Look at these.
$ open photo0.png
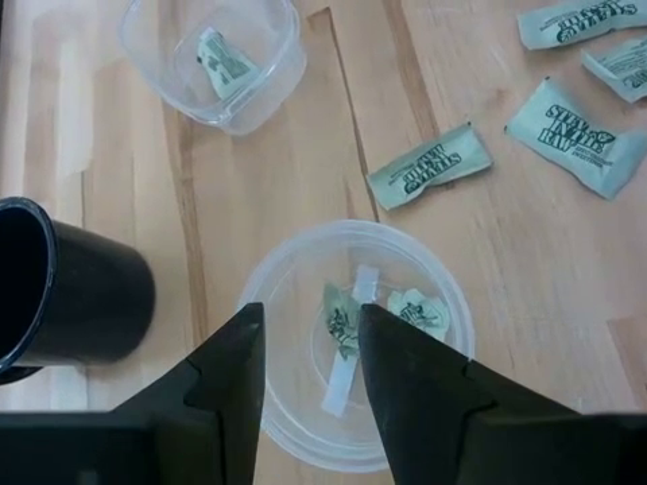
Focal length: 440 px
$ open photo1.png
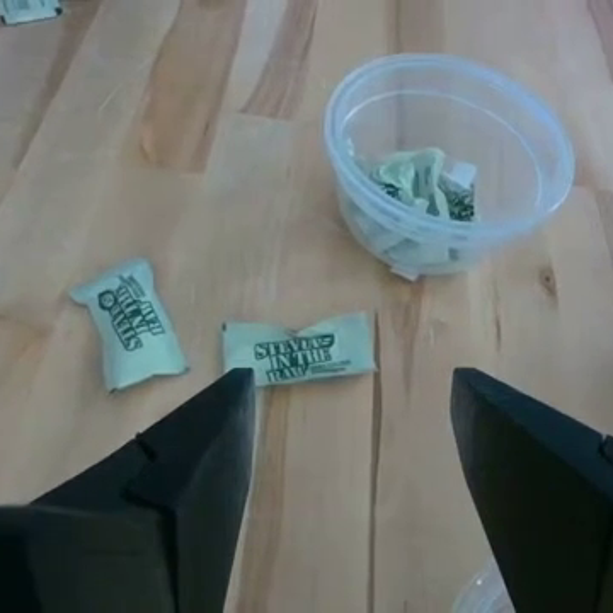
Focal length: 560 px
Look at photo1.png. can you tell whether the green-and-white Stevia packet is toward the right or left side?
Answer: left
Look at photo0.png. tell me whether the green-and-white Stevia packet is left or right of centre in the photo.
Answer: right
